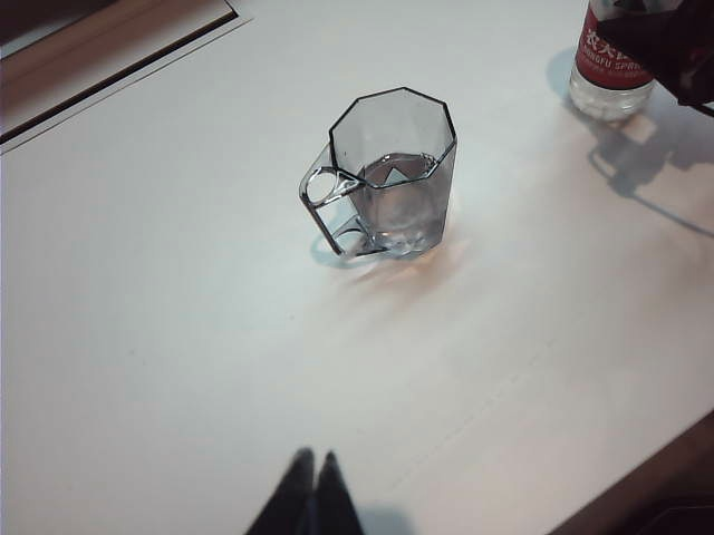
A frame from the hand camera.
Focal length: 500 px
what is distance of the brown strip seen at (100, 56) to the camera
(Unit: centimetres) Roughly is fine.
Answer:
Maybe 57 centimetres.
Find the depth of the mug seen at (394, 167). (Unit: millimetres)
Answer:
390 millimetres or so.
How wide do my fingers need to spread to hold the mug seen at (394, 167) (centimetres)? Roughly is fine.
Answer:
About 9 centimetres across.
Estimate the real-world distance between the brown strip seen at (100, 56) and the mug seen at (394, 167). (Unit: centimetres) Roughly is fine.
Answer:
About 40 centimetres.
